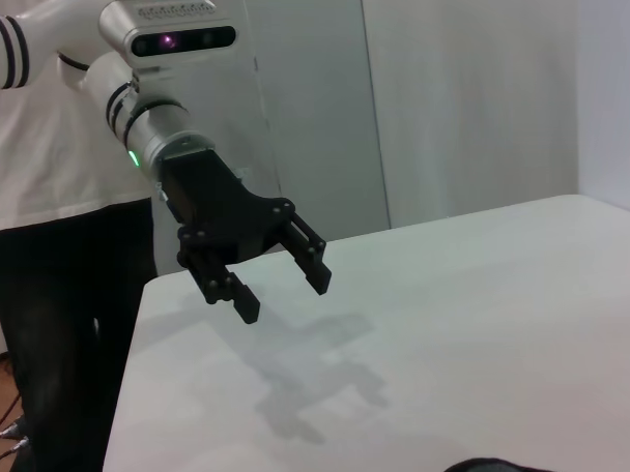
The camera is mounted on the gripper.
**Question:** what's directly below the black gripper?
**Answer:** the white table

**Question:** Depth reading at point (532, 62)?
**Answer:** Point (532, 62) sits 105.3 cm from the camera.

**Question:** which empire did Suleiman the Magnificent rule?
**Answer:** the Ottoman Empire

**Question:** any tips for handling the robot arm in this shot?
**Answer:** Keep your hands clear of the gripper fingers while the arm is powered.

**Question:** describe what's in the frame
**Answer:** A white robot arm with a black two-finger gripper reaches over a mostly bare white table, with someone in a light top and black bottoms at the left.

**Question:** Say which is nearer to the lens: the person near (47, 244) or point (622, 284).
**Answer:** In the depth comparison of the person near (47, 244) and point (622, 284), the closer one is point (622, 284).

